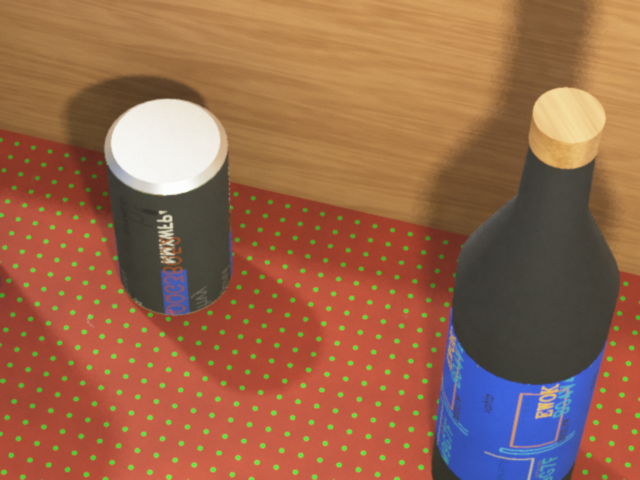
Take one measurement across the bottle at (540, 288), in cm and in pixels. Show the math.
True size ≈ 7.5 cm
Opposite edges: (455, 277), (616, 299)
Size in the image = √((616 - 455)² + (299 - 277)²) = 162 px
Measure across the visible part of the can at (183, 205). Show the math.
True size ≈ 6.4 cm
Opposite edges: (112, 210), (229, 203)
Size in the image = √((229 - 112)² + (210 - 203)²) = 117 px
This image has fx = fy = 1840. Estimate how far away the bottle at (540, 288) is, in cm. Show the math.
Depth = focal length × true size / size in the image = 1840 × 7.5 / 162 = 85.2 cm
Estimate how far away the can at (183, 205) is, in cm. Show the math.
Depth = focal length × true size / size in the image = 1840 × 6.4 / 117 = 100.6 cm
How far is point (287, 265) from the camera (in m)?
1.083
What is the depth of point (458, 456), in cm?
94.1
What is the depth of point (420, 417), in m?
1.023
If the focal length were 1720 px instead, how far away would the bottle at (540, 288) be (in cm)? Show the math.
Depth = focal length × true size / size in the image = 1720 × 7.5 / 162 = 79.6 cm
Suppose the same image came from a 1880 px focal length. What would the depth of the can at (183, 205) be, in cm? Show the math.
Depth = focal length × true size / size in the image = 1880 × 6.4 / 117 = 102.8 cm
